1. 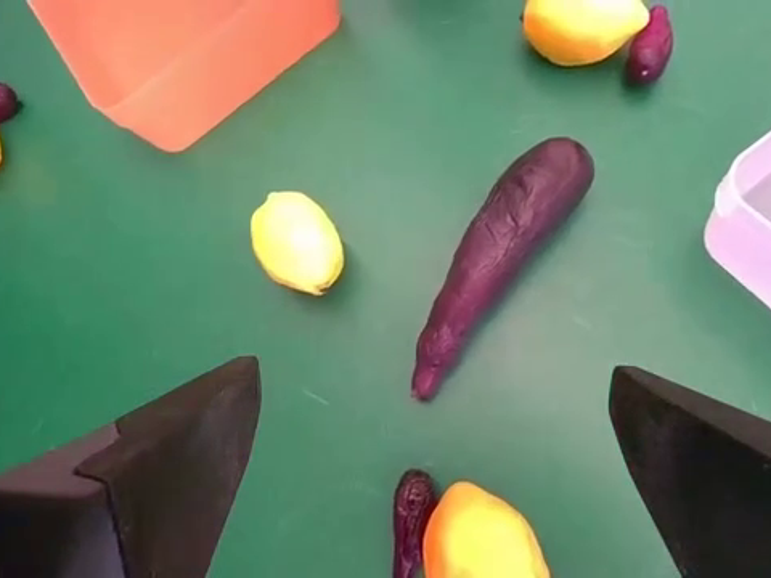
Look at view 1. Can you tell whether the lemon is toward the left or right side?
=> right
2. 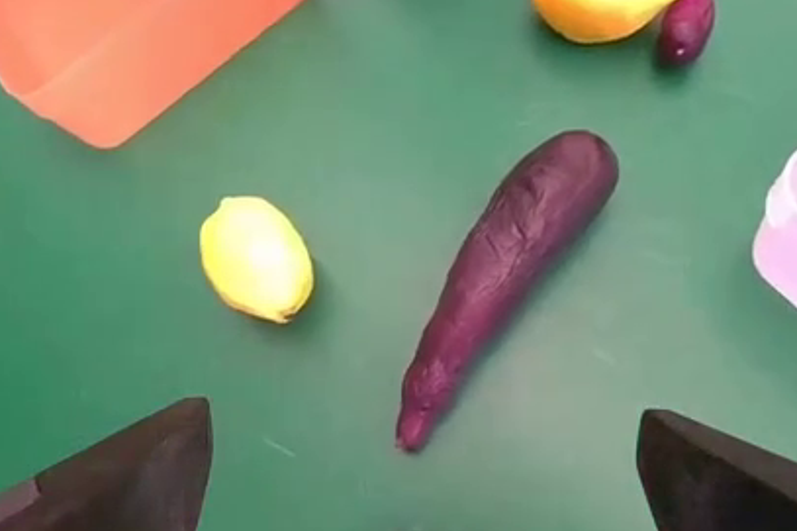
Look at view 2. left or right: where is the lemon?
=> right
